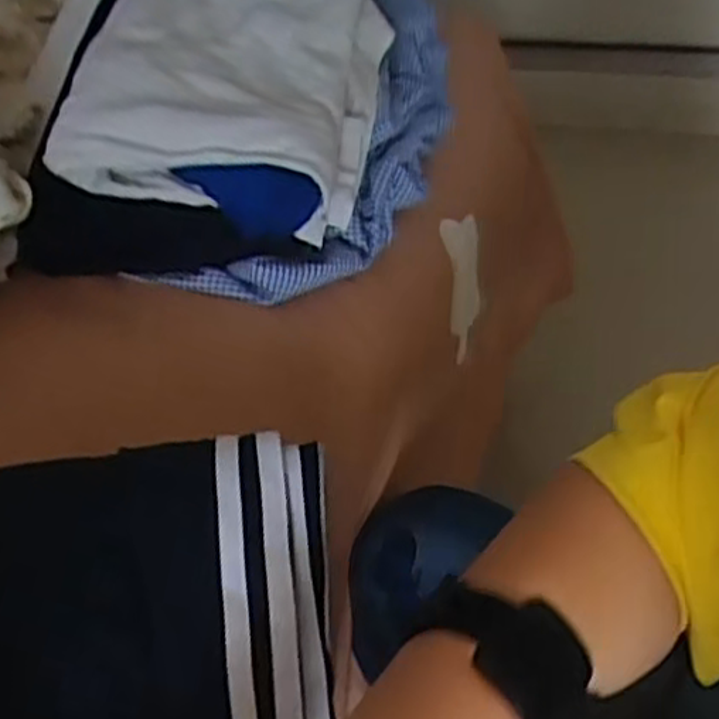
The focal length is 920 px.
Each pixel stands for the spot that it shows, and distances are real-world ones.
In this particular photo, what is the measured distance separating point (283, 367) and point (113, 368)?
9.8cm

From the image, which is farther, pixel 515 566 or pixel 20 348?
pixel 20 348

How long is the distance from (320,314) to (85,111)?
17.8 centimetres

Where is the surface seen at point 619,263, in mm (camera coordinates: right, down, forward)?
(431, -158, 1503)

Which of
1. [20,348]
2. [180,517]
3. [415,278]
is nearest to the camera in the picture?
[180,517]

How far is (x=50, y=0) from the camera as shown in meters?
0.845

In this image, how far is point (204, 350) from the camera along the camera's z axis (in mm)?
548

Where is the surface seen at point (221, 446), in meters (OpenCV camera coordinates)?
(-0.063, 0.040, 0.428)

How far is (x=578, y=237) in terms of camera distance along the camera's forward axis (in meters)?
1.499

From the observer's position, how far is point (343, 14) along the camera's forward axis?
2.076 ft

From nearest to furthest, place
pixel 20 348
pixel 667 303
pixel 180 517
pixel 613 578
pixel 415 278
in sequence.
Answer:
pixel 613 578
pixel 180 517
pixel 20 348
pixel 415 278
pixel 667 303

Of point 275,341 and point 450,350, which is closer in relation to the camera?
point 275,341

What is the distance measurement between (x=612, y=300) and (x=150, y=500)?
4.166 feet

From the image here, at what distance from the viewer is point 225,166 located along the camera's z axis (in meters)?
0.528

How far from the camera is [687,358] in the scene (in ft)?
5.346

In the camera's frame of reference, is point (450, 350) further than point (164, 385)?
Yes

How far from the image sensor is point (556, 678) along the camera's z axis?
1.050 ft

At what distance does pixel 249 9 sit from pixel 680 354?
3.979ft

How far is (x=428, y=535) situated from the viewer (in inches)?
20.29

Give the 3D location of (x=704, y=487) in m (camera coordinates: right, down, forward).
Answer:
(0.125, 0.046, 0.323)

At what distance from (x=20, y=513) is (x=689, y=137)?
1.255 meters

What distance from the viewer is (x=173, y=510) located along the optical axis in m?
0.406

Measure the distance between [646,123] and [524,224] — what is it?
21.09 inches
